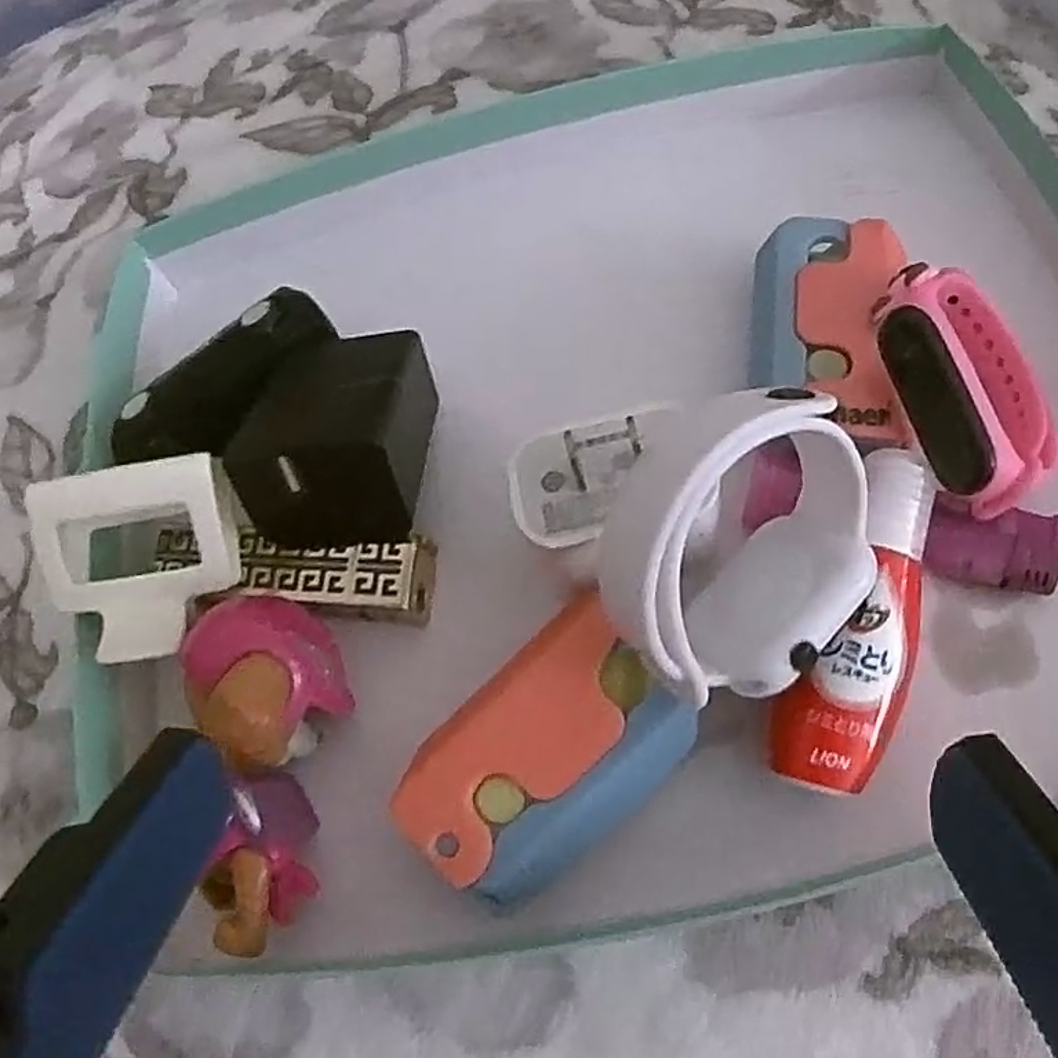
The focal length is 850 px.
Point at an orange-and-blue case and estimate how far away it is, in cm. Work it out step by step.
Location: (541, 778)
Opposite edges: (476, 692), (610, 828)
Apparent size = √((610 − 476)² + (828 − 692)²) = 191 px
Physical size ≈ 4.1 cm
Distance = focal length × physical size ÷ apparent size = 850 × 4.1 ÷ 191 = 18.2 cm
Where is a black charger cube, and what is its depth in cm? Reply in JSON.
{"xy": [335, 431], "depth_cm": 18.7}
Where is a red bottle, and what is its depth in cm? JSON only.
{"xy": [839, 689], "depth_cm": 16.4}
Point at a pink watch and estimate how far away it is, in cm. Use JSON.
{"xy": [963, 397], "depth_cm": 17.0}
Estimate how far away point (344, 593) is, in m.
0.199
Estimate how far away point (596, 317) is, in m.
0.239
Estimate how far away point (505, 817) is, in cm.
16.9
